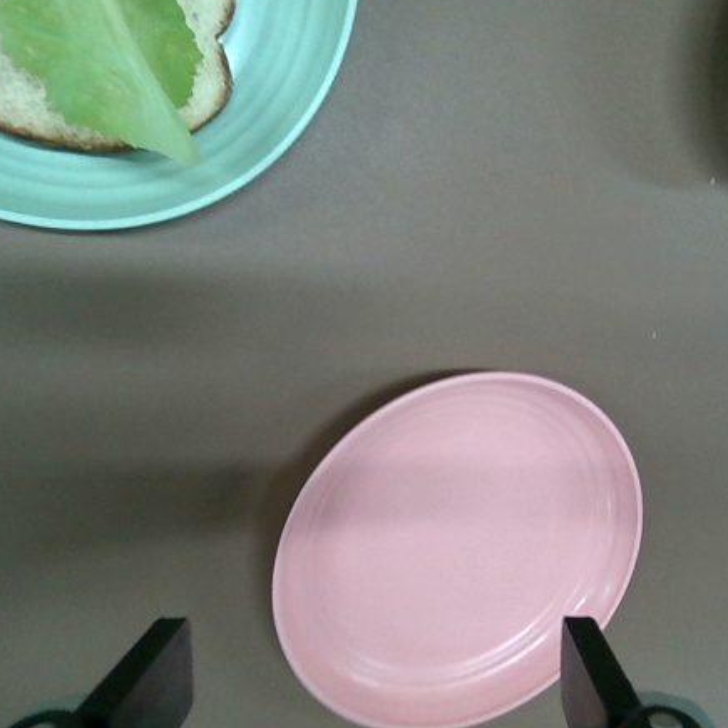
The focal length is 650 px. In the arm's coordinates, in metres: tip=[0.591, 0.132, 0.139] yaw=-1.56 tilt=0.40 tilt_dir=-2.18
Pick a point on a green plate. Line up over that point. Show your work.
Green plate: pixel (288, 34)
Spot straight below the gripper: (291, 433)
Gap right in the picture ~ 0.012 m
Gap up in the picture ~ 0.163 m
Picture right, in the arm's axes = (cos(yaw), sin(yaw)) = (cos(-1.56), sin(-1.56)) = (0.011, -1.000)
Picture up, in the arm's axes = (-sin(yaw), cos(yaw)) = (1.000, 0.011)
Move = gap right * picture right + gap up * picture up = 0.012 * (0.011, -1.000) + 0.163 * (1.000, 0.011) = (0.163, -0.010) m
New position = tip + move = (0.591, 0.132) + (0.163, -0.010) = (0.754, 0.122) m
Length of the move = sqrt(0.163**2 + (-0.010)**2) = 0.163 m
Lined up already (within 0.02 m)? 0.163 >= 0.02, so no
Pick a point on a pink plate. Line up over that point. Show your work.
Pink plate: pixel (471, 519)
Spot straight below the gripper: (291, 433)
Gap right in the picture ~ 0.087 m
Gap up in the picture ~ -0.061 m
Picture right, in the arm's axes = (cos(yaw), sin(yaw)) = (cos(-1.56), sin(-1.56)) = (0.011, -1.000)
Picture up, in the arm's axes = (-sin(yaw), cos(yaw)) = (1.000, 0.011)
Move = gap right * picture right + gap up * picture up = 0.087 * (0.011, -1.000) + (-0.061) * (1.000, 0.011) = (-0.060, -0.088) m
New position = tip + move = (0.591, 0.132) + (-0.060, -0.088) = (0.531, 0.044) m
Length of the move = sqrt((-0.060)**2 + (-0.088)**2) = 0.107 m
Lined up already (within 0.02 m)? 0.107 >= 0.02, so no
